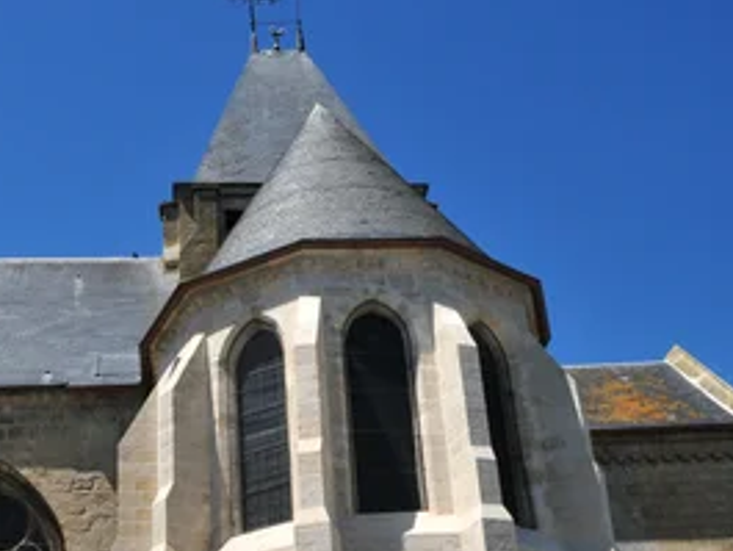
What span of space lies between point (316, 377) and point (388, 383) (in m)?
0.83

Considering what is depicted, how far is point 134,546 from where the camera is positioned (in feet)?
36.9

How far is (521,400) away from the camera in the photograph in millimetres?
11844

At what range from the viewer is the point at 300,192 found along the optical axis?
12749mm

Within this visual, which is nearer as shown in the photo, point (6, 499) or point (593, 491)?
point (593, 491)

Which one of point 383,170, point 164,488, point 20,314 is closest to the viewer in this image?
point 164,488

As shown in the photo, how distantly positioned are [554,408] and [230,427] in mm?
3445

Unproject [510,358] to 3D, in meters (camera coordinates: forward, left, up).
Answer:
(12.06, -1.54, -0.91)

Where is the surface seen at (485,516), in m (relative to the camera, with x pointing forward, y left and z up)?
(10.04, -1.08, -2.19)

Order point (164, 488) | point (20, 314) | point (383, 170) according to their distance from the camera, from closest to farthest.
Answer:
point (164, 488) < point (383, 170) < point (20, 314)

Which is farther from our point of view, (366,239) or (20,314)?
(20,314)

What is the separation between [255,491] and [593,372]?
960 centimetres

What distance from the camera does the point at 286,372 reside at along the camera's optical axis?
1130 centimetres

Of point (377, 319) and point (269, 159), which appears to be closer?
point (377, 319)

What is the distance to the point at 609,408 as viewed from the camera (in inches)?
695

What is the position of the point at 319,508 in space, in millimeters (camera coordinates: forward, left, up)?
(10001, 427, -2132)

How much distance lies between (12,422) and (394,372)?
6.16 m

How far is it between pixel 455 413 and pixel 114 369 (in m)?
6.43

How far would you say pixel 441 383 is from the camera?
11.1 metres

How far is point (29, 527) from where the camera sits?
14.1 metres

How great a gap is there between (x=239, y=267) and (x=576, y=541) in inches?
177

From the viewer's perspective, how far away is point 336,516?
1016 cm

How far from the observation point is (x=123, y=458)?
1174cm
